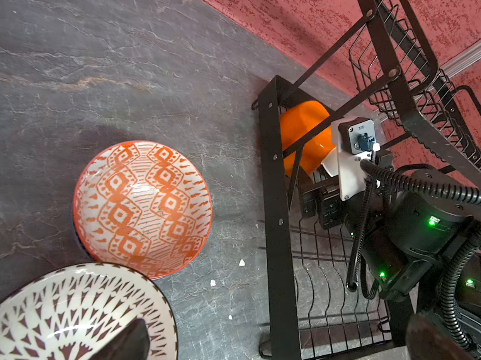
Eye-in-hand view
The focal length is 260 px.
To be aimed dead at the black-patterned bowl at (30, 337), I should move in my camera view down.
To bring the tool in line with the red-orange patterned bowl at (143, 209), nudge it left.
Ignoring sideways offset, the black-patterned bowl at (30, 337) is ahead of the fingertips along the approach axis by 5.0cm.
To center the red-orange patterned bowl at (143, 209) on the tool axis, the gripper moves 13.7cm left and 5.7cm down.
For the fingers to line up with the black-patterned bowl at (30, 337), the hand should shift 16.0cm left.
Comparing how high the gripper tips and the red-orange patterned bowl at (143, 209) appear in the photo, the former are lower.
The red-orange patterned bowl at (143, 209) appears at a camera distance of 27.1cm.
